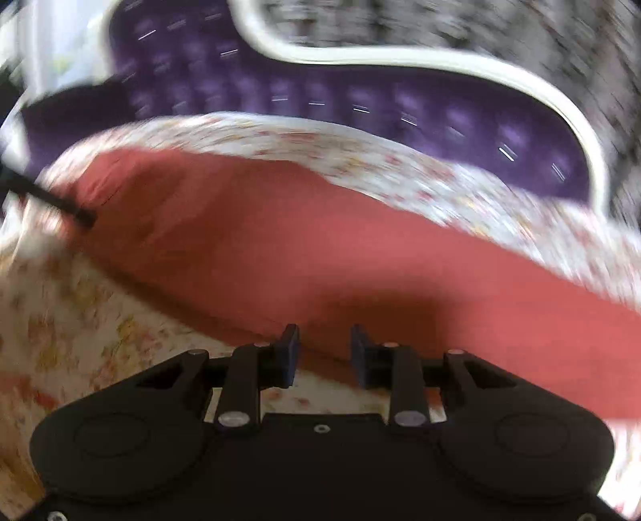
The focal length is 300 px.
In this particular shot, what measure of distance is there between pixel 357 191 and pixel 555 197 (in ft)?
1.287

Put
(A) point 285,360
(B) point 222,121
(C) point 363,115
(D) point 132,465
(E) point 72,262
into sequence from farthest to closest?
1. (B) point 222,121
2. (C) point 363,115
3. (E) point 72,262
4. (A) point 285,360
5. (D) point 132,465

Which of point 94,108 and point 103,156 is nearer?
point 103,156

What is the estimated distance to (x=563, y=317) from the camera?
0.718ft

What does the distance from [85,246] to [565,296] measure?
21.04 inches

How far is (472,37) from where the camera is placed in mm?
406

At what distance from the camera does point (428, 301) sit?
0.753 ft

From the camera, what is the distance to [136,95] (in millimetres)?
630

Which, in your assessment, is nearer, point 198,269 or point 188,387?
point 188,387

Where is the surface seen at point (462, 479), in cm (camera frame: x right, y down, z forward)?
(2.4, 3.7, 3.8)

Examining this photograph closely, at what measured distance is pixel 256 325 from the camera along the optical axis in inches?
8.31

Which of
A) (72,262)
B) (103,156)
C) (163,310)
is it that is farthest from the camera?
(103,156)

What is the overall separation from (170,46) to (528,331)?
0.951m

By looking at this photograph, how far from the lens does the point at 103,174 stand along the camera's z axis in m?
0.363

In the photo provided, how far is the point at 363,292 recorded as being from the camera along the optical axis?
0.765ft

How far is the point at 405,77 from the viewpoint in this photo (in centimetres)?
46.9

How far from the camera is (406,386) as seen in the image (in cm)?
6.9

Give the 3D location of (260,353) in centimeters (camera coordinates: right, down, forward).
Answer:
(-2.0, 2.8, 9.0)

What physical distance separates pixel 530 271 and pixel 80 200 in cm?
58.4

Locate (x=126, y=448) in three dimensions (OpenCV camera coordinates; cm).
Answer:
(-3.8, 3.5, 4.0)

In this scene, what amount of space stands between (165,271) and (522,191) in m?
0.549

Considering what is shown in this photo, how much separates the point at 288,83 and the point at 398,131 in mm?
282

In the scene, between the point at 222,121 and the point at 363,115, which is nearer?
the point at 363,115
